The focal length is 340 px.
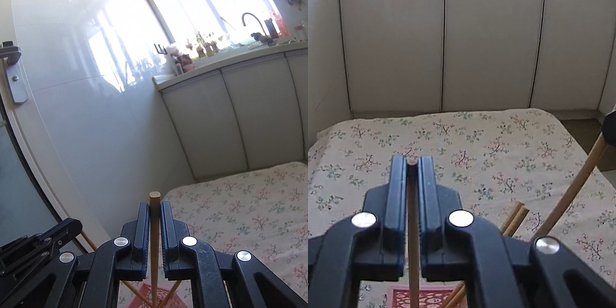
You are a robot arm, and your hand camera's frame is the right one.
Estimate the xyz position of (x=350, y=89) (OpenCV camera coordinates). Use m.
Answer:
(-0.447, -0.253, 1.052)

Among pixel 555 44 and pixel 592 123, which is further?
pixel 592 123

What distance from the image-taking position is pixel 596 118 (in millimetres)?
1336

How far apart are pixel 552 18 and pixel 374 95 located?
0.791 meters

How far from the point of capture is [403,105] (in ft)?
3.697

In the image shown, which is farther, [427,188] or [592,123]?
[592,123]

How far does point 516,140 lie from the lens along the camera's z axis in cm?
64.9

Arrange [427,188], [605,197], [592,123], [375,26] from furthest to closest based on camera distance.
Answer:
[592,123], [375,26], [605,197], [427,188]

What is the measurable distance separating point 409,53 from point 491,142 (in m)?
0.563

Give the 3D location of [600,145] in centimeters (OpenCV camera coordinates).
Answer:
(7.4, -0.1, 13.8)

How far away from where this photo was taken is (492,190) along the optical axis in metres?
0.522

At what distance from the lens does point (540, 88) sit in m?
1.171

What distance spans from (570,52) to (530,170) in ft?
2.472

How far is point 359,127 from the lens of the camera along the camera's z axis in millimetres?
630

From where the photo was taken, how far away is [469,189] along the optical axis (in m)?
0.521

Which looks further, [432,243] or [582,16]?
[582,16]

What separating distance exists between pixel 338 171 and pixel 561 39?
983 millimetres

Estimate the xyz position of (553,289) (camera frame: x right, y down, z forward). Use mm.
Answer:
(21, 30, 55)

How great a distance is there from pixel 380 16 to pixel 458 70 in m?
0.361

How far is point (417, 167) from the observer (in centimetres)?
10.5

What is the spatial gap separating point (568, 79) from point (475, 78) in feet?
1.422

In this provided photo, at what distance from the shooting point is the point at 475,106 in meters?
1.175

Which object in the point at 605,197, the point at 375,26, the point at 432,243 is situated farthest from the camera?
the point at 375,26
